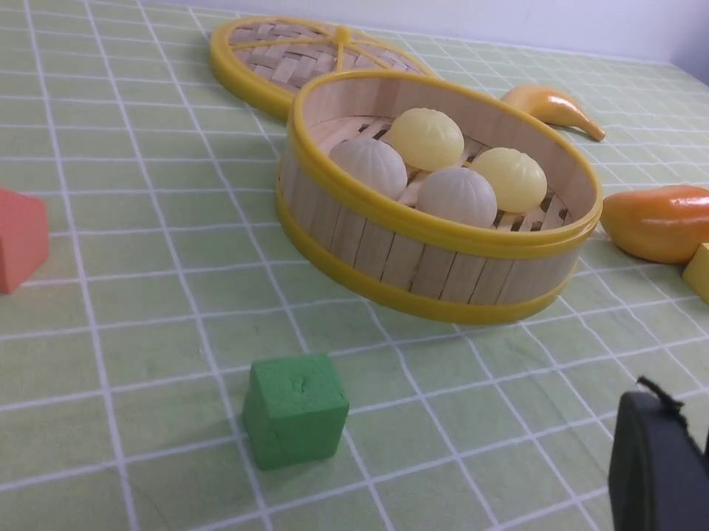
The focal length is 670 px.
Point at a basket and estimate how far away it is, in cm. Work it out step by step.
Location: (450, 271)
Opposite edges: (286, 148), (578, 250)
Size in the image = √((578 − 286)² + (250 − 148)²) = 309 px
True size ≈ 19.0 cm
Depth = focal length × true size / size in the image = 670 × 19.0 / 309 = 41.2 cm
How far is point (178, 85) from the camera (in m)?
0.53
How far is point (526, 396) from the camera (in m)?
0.37
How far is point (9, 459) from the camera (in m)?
0.26
